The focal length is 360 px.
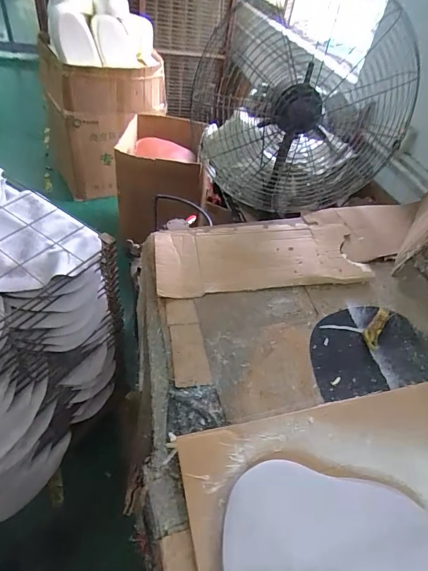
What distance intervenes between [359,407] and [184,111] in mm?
2369

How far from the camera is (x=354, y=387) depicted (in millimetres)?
809

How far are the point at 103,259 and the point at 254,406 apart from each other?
0.516 m

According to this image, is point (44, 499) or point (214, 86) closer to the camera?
point (214, 86)

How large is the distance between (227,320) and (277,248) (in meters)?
0.318

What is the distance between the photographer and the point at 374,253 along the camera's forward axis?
43.44 inches

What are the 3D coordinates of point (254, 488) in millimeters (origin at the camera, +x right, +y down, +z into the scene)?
(69, 344, 600)

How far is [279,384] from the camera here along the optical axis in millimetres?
793

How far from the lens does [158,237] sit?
1090mm

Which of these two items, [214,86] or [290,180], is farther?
[290,180]

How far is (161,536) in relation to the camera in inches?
23.70

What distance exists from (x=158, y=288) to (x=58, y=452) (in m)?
0.694

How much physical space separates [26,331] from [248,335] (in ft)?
1.703

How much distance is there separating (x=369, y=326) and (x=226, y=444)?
47.5 centimetres

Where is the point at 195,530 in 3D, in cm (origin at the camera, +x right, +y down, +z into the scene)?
(-3.1, 41.4, 59.9)

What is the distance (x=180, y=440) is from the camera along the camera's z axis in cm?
69.9

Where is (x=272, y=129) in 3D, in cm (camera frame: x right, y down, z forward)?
(19.3, -50.7, 120.1)

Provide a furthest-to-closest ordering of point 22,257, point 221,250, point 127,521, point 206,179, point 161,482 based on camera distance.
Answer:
point 206,179 > point 127,521 > point 221,250 > point 22,257 > point 161,482

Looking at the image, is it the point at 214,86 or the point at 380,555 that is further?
the point at 214,86

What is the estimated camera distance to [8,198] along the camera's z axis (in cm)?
100.8

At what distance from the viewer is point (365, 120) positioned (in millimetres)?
1189

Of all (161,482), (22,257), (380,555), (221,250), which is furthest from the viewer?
(221,250)

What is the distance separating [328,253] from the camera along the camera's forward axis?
3.525ft
